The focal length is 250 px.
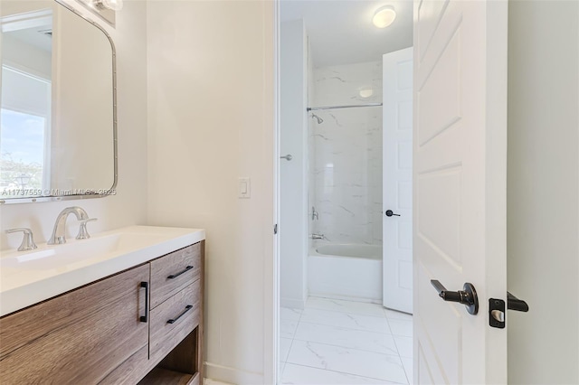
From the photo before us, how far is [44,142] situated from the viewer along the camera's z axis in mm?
1062

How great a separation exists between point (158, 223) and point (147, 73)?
0.94 meters

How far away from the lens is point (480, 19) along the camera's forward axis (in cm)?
49

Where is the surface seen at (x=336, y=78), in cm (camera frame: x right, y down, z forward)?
(64, -157, 340)

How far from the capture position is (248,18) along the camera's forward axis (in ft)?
4.47

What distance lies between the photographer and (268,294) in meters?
1.34

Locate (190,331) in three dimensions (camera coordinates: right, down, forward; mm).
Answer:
(-490, 687, 1226)

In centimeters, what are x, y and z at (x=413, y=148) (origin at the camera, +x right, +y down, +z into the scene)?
(55, -19, 110)

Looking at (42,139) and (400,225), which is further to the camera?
(400,225)

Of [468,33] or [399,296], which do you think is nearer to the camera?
[468,33]

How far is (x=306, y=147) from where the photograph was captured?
2496mm

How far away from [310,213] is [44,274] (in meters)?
2.75

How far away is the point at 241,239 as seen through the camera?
4.58 feet

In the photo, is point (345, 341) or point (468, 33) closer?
point (468, 33)

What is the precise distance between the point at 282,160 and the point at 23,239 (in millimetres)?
1830

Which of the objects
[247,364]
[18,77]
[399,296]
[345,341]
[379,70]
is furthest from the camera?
[379,70]

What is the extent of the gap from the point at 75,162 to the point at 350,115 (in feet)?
9.84

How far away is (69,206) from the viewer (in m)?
1.15

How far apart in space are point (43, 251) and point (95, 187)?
409mm

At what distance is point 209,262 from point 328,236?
7.52 ft

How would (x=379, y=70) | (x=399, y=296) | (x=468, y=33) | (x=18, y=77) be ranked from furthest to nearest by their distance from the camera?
(x=379, y=70)
(x=399, y=296)
(x=18, y=77)
(x=468, y=33)

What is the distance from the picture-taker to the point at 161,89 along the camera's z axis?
1.53 metres

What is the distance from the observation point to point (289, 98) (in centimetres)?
237
